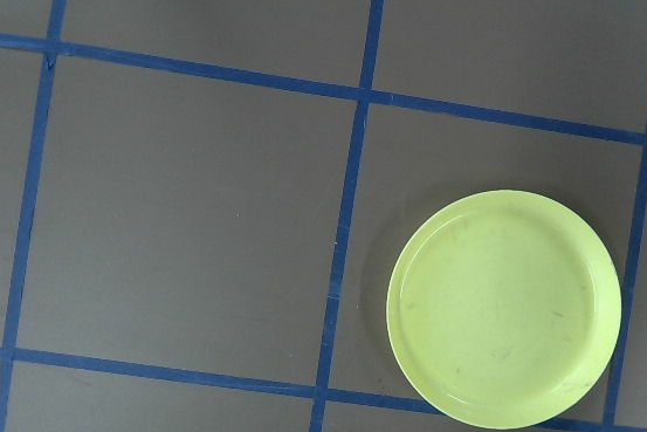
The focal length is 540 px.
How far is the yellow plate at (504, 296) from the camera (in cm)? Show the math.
True size ≈ 18.4 cm
Opposite edges: (503, 191), (503, 427)
Apparent size = 427 − 191 = 236 px
Depth = focal length × true size / apparent size = 540 × 18.4 / 236 = 42.1 cm
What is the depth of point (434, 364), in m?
0.428
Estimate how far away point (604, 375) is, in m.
0.440
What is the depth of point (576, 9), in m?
0.429
